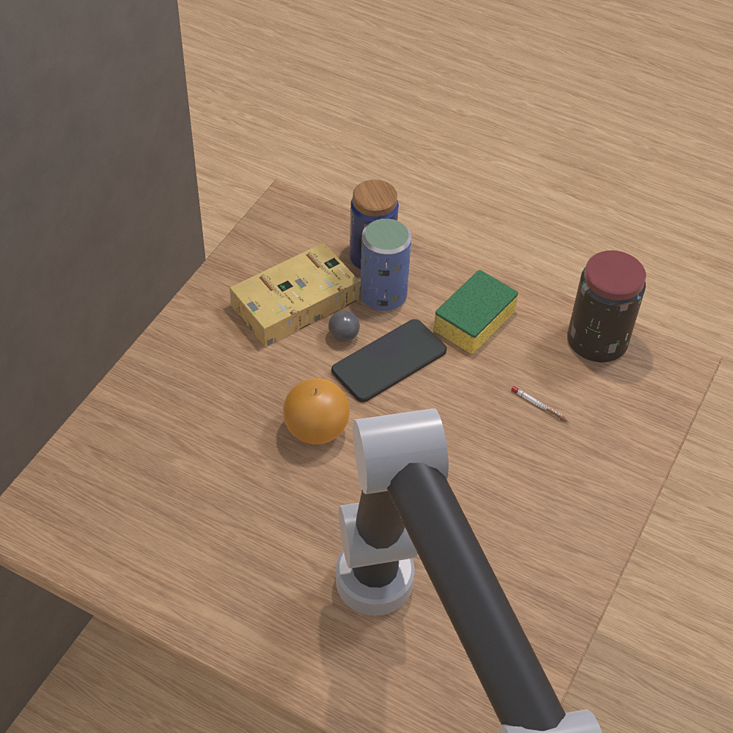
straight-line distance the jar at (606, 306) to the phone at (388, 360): 1.0 feet.
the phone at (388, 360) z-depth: 5.4 feet.
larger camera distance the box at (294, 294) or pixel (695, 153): Pixel (695, 153).
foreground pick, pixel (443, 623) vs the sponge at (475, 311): Pixel (443, 623).
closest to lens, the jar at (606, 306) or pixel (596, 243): The jar at (606, 306).
